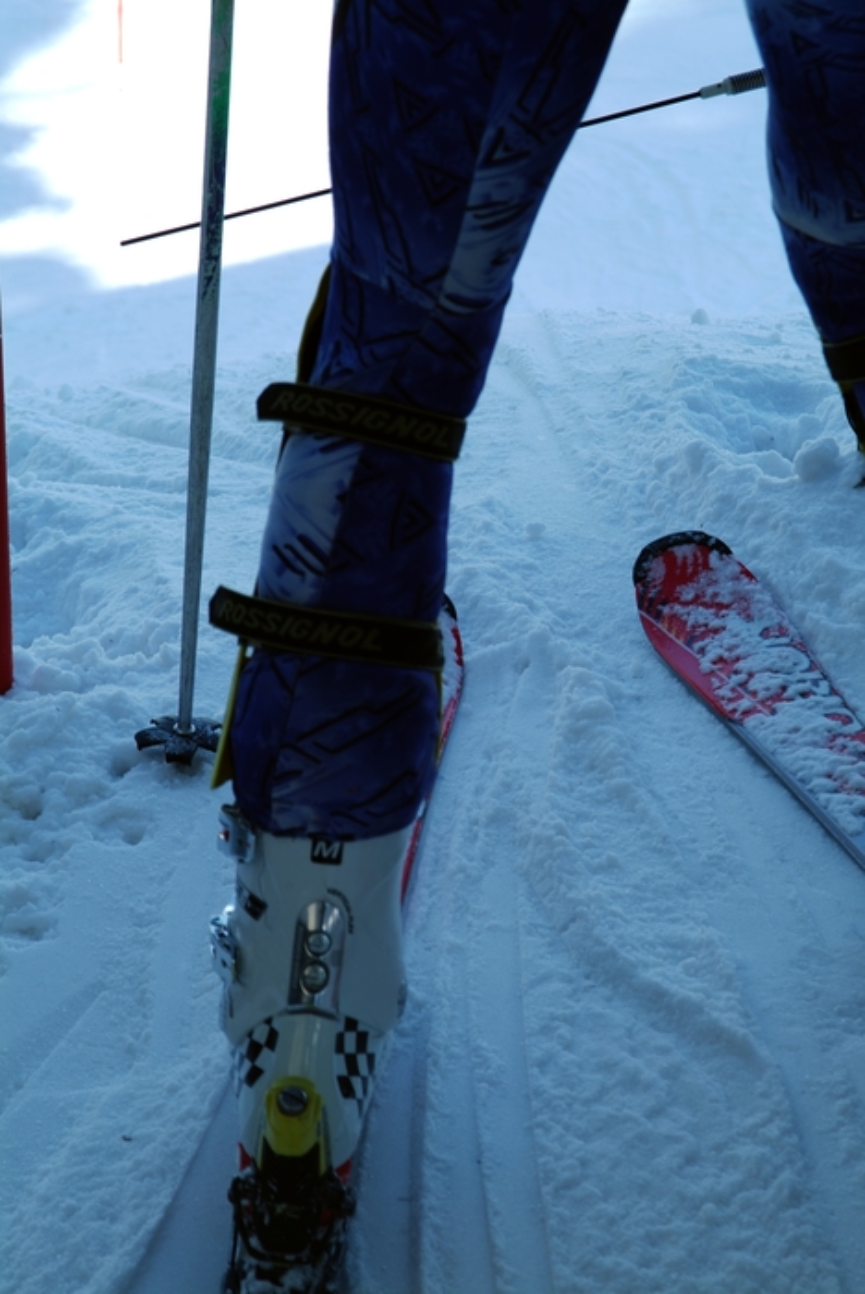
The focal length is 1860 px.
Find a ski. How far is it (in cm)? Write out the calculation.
Pixel: (328, 1191)
Endpoints: (267, 1291), (450, 603)
Span in the image = √((450 − 267)² + (1291 − 603)²) = 712 px
Physical span ≈ 40.7 cm
Depth = focal length × physical span / span in the image = 1860 × 40.7 / 712 = 106.3 cm
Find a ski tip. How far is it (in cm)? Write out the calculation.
Pixel: (675, 544)
Endpoints: (634, 562), (721, 540)
Span in the image = √((721 − 634)² + (562 − 540)²) = 90 px
Physical span ≈ 10.0 cm
Depth = focal length × physical span / span in the image = 1860 × 10.0 / 90 = 206.7 cm
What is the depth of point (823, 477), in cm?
216.6
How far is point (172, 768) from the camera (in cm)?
167.5
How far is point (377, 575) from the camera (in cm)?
109.3
